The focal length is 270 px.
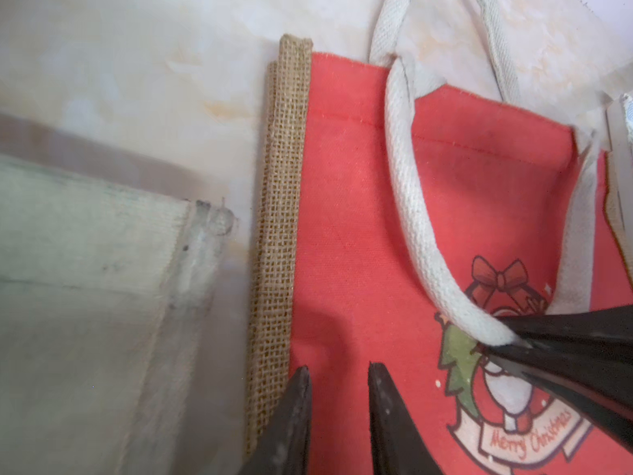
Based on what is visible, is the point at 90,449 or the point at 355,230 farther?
the point at 355,230

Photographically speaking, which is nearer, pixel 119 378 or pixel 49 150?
pixel 119 378

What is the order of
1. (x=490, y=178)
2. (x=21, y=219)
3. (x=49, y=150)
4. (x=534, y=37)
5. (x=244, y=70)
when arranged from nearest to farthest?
(x=21, y=219), (x=49, y=150), (x=244, y=70), (x=490, y=178), (x=534, y=37)

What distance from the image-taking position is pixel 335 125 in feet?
0.41

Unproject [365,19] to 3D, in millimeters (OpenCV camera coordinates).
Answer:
(30, -125, 161)

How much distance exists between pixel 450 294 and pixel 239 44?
0.452 ft

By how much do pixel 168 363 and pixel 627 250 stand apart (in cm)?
32.4

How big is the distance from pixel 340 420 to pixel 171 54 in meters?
0.15

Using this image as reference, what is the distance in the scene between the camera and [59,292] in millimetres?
68

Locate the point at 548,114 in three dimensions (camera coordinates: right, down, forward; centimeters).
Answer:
(21.6, -10.7, 23.5)

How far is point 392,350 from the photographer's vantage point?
0.12 meters

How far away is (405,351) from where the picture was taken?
0.12m

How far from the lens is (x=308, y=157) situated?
4.65 inches

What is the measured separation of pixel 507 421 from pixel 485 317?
0.06 metres

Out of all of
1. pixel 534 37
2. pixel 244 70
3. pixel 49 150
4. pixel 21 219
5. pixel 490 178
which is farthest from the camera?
pixel 534 37

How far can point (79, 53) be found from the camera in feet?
0.33

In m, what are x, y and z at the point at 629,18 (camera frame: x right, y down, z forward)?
(0.519, -0.340, 0.401)

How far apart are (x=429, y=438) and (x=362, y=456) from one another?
31mm

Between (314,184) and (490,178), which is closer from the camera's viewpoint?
(314,184)

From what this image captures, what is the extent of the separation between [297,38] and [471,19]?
0.19 meters

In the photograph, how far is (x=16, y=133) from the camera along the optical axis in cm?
9.0

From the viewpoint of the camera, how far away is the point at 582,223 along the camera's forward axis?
0.500 feet

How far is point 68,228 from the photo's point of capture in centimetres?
6.9
